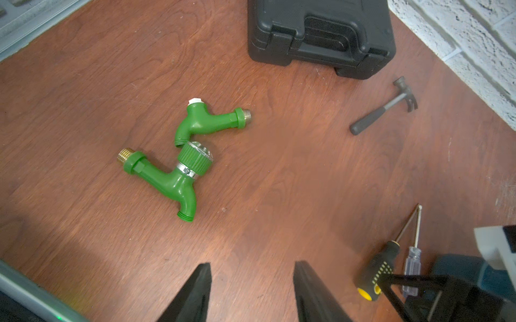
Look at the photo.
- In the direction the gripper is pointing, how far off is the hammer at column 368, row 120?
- About 25.7 cm
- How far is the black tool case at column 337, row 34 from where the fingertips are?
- About 33.8 cm
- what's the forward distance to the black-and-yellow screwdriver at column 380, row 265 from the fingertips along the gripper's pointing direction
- About 10.8 cm
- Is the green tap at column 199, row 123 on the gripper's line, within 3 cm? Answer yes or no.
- No
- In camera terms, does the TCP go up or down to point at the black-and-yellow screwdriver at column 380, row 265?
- Down
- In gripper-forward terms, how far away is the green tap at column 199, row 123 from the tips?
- About 17.0 cm
